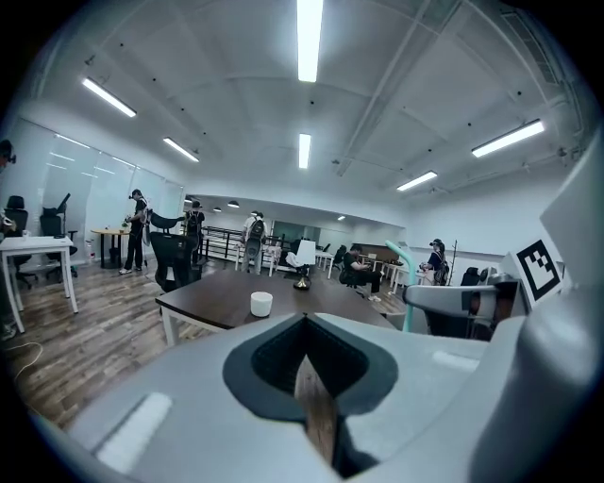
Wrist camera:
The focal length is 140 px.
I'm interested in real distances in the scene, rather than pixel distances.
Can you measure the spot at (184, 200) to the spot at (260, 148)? My estimate is 319.2 cm.
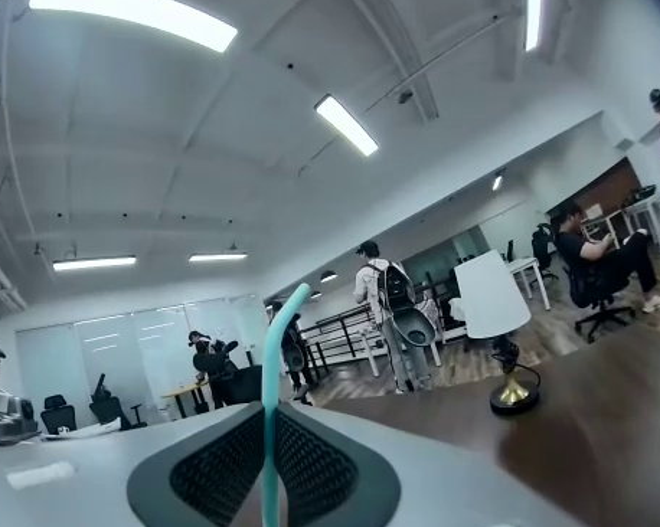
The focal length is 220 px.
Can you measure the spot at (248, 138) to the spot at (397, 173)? My estimate is 237.8 cm.
